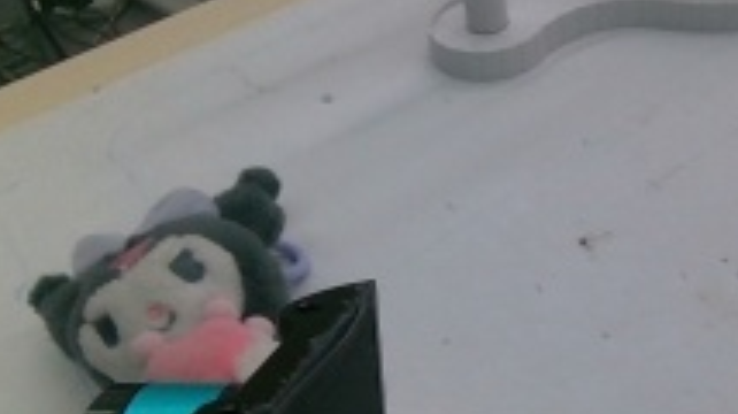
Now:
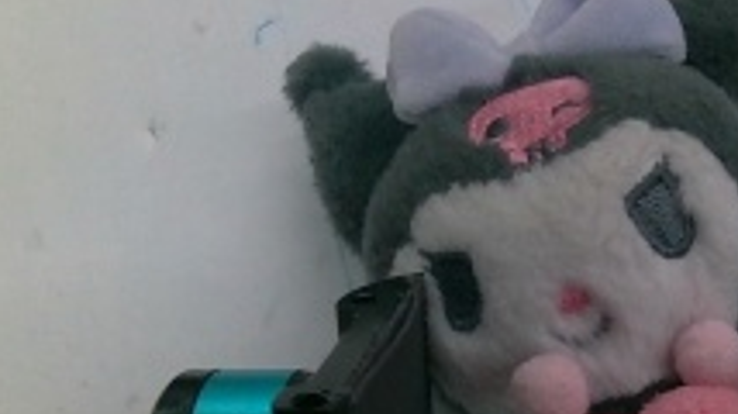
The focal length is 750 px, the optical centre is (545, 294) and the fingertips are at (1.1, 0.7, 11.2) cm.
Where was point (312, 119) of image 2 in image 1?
[44, 309]
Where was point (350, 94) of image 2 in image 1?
[60, 288]
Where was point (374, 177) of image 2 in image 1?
[69, 311]
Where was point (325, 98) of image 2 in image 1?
[50, 296]
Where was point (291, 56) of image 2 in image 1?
[30, 287]
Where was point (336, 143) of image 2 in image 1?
[55, 311]
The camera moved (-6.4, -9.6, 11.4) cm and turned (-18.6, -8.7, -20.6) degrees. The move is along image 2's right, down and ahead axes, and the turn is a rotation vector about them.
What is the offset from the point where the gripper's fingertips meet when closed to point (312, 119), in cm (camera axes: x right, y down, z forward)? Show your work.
Match in image 1: (44, 309)
Lens distortion: small
With the camera's turn undone = (44, 309) rotated by (18.6, 8.7, 20.6) degrees = (229, -89)
Parallax in y = -89 − 119 = -208 px
Pixels from centre = -89 − 294 = -383 px
Depth = (focal length × move down − pixels from centre × move ahead) / parallax = (750 × (-9.6) − (-383) × 11.4) / (-208) = (-7200 − (-4366.2)) / (-208) = -2833.8 / (-208) = 13.6 cm
Right of the camera = (x − centre x) × depth / focal length = (312 − 545) × 13.6 / 750 = -4.2 cm
Down from the camera = (y − centre y) × depth / focal length = (119 − 294) × 13.6 / 750 = -3.2 cm
From the fingertips = (right, down, depth) − fingertips = (-4.2, -3.2, 13.6) − (1.1, 0.7, 11.2) = (-5.3, -3.9, 2.4) cm
Between the fingers? no
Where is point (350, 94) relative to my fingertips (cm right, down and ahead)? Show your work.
Match in image 1: (60, 288)
Lens distortion: small
With the camera's turn undone = (60, 288) rotated by (18.6, 8.7, 20.6) degrees = (247, -106)
Parallax in y = -106 − 94 = -200 px
Pixels from centre = -106 − 294 = -400 px
Depth = (focal length × move down − pixels from centre × move ahead) / parallax = (750 × (-9.6) − (-400) × 11.4) / (-200) = (-7200 − (-4560)) / (-200) = -2640 / (-200) = 13.2 cm
Right of the camera = (x − centre x) × depth / focal length = (350 − 545) × 13.2 / 750 = -3.4 cm
Down from the camera = (y − centre y) × depth / focal length = (94 − 294) × 13.2 / 750 = -3.5 cm
From the fingertips = (right, down, depth) − fingertips = (-3.4, -3.5, 13.2) − (1.1, 0.7, 11.2) = (-4.5, -4.2, 2.0) cm
Between the fingers? no
